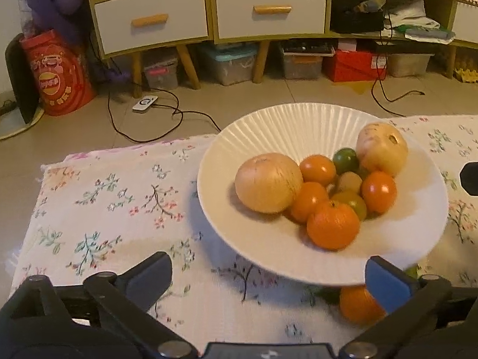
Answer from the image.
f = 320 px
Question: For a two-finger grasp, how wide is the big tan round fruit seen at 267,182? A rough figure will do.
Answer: Approx. 5 centimetres.

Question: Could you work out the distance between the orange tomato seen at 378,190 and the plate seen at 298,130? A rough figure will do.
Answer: Approx. 11 centimetres.

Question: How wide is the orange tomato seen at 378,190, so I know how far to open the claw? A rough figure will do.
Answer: Approx. 3 centimetres.

